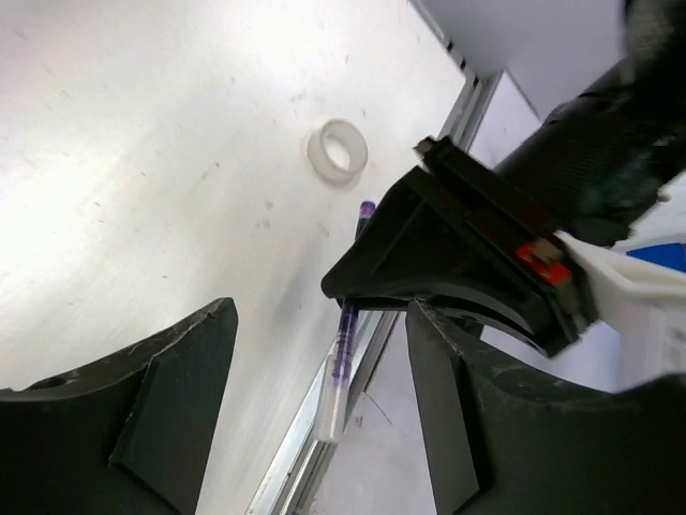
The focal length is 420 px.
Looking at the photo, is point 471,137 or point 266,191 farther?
point 471,137

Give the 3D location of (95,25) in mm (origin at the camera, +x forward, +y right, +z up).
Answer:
(269, -154, 153)

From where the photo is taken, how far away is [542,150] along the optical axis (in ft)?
0.60

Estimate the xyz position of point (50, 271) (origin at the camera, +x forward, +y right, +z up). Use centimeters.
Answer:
(23.2, -15.8, -0.6)

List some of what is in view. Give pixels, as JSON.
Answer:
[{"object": "white ring", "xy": [338, 150]}]

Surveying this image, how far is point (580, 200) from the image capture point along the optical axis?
17.2 centimetres

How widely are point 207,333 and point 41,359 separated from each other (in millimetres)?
162

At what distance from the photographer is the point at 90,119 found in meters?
0.26

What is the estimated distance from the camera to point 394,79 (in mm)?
440

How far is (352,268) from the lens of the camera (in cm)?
22.9

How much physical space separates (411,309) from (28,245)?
0.21 metres

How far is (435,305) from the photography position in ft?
0.70

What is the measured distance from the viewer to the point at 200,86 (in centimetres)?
30.6

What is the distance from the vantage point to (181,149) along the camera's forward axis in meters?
0.29

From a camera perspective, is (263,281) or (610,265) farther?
(263,281)

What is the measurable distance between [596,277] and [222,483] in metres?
0.25

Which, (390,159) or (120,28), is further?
(390,159)

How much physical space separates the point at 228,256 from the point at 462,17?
1.508ft
